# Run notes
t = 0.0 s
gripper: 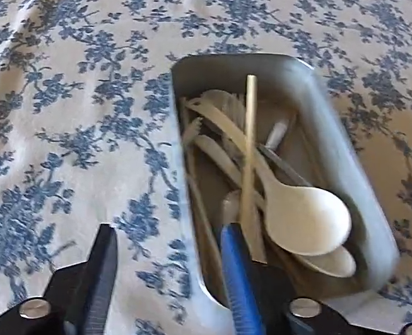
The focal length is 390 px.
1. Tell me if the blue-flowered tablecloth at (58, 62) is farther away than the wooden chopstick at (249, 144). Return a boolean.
true
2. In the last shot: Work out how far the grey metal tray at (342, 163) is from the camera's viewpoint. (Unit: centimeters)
27.0
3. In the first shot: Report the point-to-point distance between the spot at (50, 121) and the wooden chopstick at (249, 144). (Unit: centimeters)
17.3
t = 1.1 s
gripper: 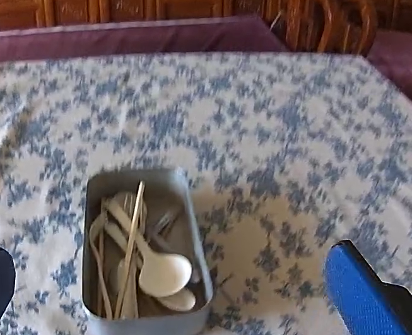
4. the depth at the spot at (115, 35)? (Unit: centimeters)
127.0
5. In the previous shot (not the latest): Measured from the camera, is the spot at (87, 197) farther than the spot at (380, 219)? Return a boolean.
true
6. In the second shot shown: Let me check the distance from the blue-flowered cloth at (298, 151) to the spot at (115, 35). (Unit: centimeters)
91.0
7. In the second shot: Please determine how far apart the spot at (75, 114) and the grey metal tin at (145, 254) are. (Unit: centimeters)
34.9
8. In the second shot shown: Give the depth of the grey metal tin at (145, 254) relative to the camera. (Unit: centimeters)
41.6
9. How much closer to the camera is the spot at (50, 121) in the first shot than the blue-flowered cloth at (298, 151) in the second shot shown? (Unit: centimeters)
29.9
